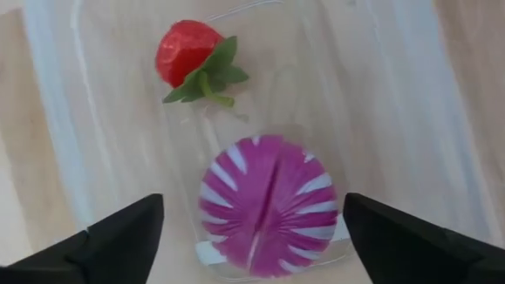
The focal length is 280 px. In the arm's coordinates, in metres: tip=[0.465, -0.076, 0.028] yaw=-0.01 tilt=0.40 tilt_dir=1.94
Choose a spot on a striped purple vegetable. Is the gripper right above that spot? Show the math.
Striped purple vegetable: at (268, 204)
Where the gripper would land: (257, 208)
Gap right in the image ≈ 0.005 m
Gap up in the image ≈ 0.003 m
Image right, in the arm's axes = (cos(yaw), sin(yaw)) = (cos(-0.01), sin(-0.01)) = (1.000, -0.010)
Image up, in the arm's axes = (-sin(yaw), cos(yaw)) = (0.010, 1.000)
Move = gap right * image right + gap up * image up = 0.005 * (1.000, -0.010) + 0.003 * (0.010, 1.000) = (0.005, 0.003) m
New position = tip + move = (0.465, -0.076) + (0.005, 0.003) = (0.470, -0.073) m
Length of the move = sqrt(0.005^2 + 0.003^2) = 0.006 m
Lined up (within 0.02 m)? 0.006 < 0.02, so yes
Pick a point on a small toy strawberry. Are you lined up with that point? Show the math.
Small toy strawberry: at (196, 53)
Where the gripper would land: (257, 208)
Gap right in the image ≈ -0.025 m
Gap up in the image ≈ 0.063 m
Image right, in the arm's axes = (cos(yaw), sin(yaw)) = (cos(-0.01), sin(-0.01)) = (1.000, -0.010)
Image up, in the arm's axes = (-sin(yaw), cos(yaw)) = (0.010, 1.000)
Move = gap right * image right + gap up * image up = -0.025 * (1.000, -0.010) + 0.063 * (0.010, 1.000) = (-0.024, 0.063) m
New position = tip + move = (0.465, -0.076) + (-0.024, 0.063) = (0.441, -0.013) m
Length of the move = sqrt((-0.024)^2 + 0.063^2) = 0.067 m
Lined up (within 0.02 m)? 0.067 >= 0.02, so no
